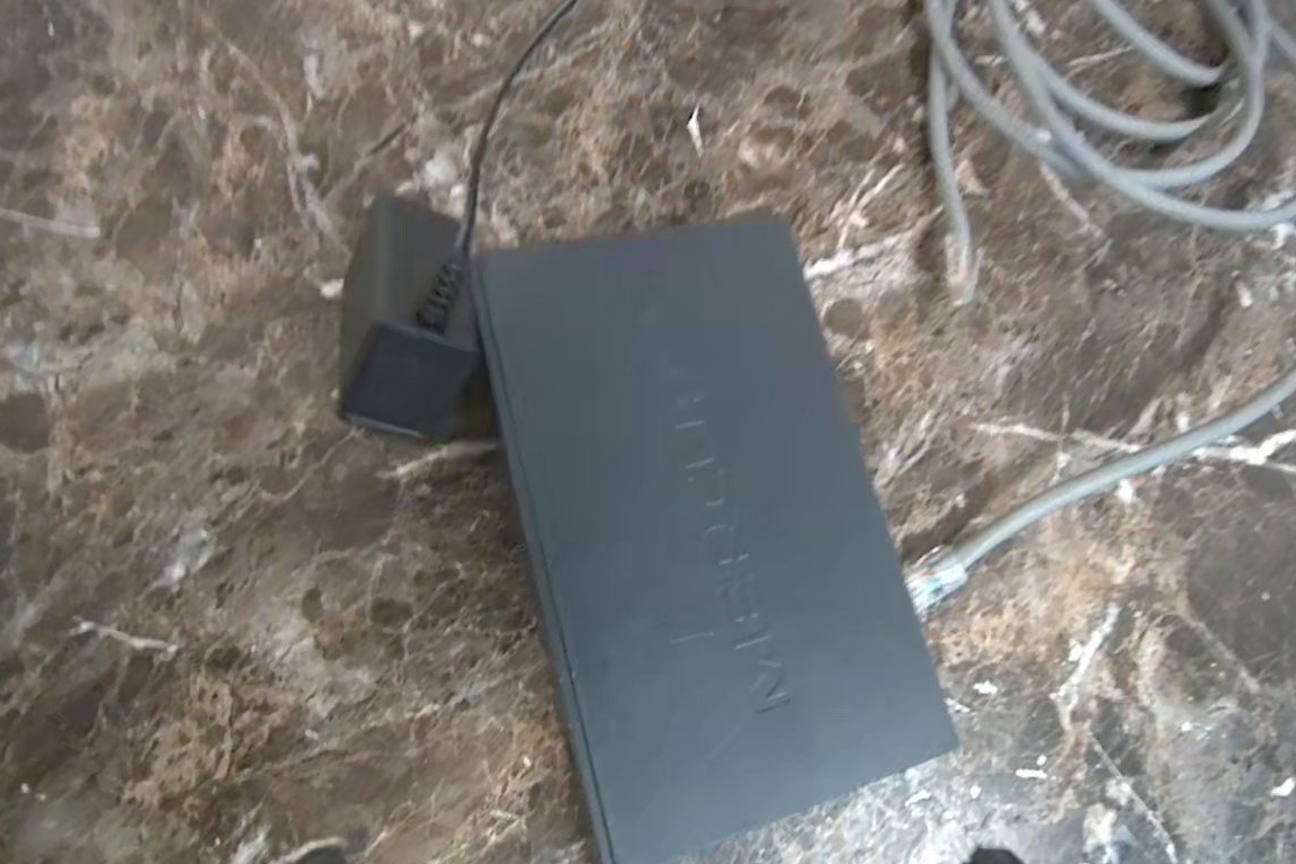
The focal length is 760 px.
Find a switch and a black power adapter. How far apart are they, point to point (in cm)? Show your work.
Switch: pixel (700, 535), depth ≈ 20.7 cm
Black power adapter: pixel (408, 335), depth ≈ 19.3 cm
Gap across the image ≈ 9.0 cm
Depth gap = 20.7 - 19.3 = 1.4 cm
Distance = sqrt(gap across the image^2 + depth gap^2) = sqrt(9.0^2 + 1.4^2) = 9.1 cm
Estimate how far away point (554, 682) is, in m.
0.212
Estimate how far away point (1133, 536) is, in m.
0.270
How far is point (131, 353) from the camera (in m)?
0.210
